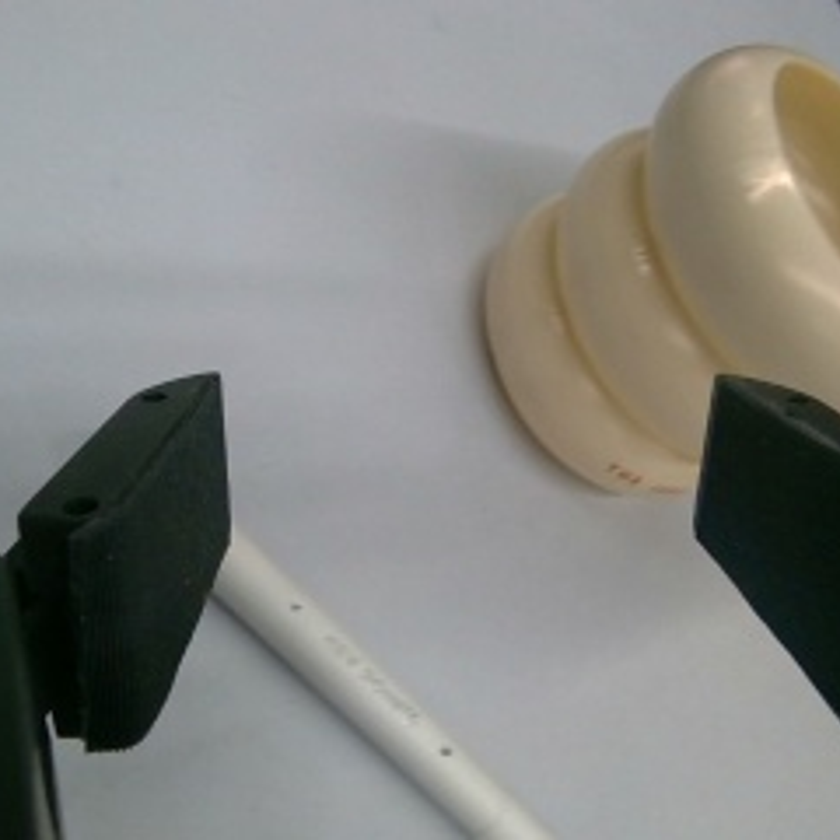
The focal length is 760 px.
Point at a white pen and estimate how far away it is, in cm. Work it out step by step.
Location: (351, 684)
Edge pixels: (353, 723), (394, 681)
Apparent size = sqrt((394 - 353)^2 + (723 - 681)^2) = 59 px
Physical size ≈ 1.2 cm
Depth = focal length * physical size / apparent size = 760 * 1.2 / 59 = 15.5 cm
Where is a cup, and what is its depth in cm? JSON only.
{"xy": [726, 264], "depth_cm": 16.4}
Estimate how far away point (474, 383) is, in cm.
22.6
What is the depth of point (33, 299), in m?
0.164
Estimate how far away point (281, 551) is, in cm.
17.4
